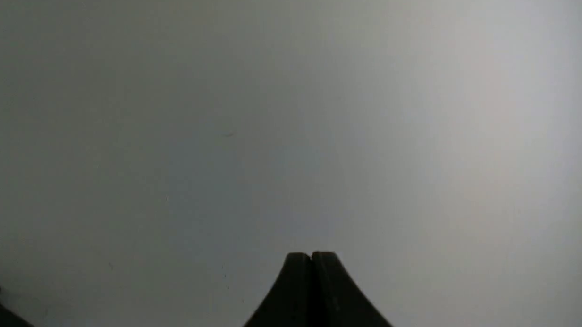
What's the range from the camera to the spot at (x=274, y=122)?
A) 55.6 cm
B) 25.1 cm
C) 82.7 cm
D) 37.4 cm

A

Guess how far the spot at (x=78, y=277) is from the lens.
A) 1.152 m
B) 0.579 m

B

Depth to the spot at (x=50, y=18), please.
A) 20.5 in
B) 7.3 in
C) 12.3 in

A

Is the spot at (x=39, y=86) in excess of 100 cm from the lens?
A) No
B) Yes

A

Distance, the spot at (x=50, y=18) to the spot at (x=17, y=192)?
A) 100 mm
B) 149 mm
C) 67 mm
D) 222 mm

D

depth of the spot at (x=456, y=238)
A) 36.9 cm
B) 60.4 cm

B

